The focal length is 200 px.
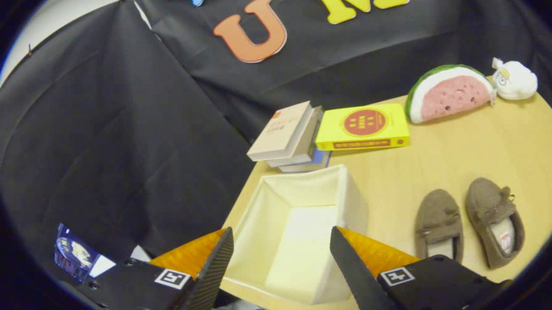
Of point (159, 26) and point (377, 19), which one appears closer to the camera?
point (377, 19)

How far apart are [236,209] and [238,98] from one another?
2.220 feet

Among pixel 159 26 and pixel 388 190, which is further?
pixel 159 26

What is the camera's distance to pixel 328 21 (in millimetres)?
598

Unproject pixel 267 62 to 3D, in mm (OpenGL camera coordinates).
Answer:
(-45, 490, -831)

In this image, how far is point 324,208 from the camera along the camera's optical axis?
0.44 metres

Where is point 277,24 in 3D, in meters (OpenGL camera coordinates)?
(-0.002, 0.642, -0.678)

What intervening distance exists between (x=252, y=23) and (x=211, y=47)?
0.28m

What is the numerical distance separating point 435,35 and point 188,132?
4.277 ft

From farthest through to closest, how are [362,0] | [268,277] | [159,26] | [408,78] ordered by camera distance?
1. [159,26]
2. [408,78]
3. [362,0]
4. [268,277]

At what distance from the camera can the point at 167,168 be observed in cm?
94.0

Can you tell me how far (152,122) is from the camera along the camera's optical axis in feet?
2.94

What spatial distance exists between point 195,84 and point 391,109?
1.00m

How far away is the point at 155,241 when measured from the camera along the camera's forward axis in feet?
2.75

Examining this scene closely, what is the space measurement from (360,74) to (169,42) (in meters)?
1.09

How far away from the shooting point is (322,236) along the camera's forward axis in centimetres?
39.0

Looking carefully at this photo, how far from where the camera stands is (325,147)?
0.57m

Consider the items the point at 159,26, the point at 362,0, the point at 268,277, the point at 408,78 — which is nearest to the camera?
the point at 268,277

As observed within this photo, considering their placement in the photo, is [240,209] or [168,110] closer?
[240,209]

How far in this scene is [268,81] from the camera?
35.27 inches

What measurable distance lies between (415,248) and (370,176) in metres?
0.24

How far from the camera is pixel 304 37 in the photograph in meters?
0.69

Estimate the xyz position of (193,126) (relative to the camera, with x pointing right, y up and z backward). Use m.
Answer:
(-0.456, 0.172, -1.018)
